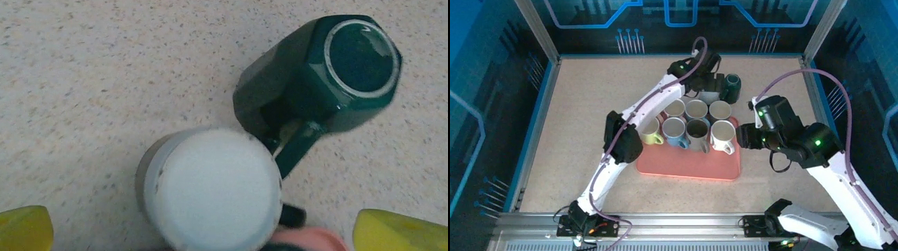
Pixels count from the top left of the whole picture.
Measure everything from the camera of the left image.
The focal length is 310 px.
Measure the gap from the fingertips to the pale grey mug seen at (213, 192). 6 cm.
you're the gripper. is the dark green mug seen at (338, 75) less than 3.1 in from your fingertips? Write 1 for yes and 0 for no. 0
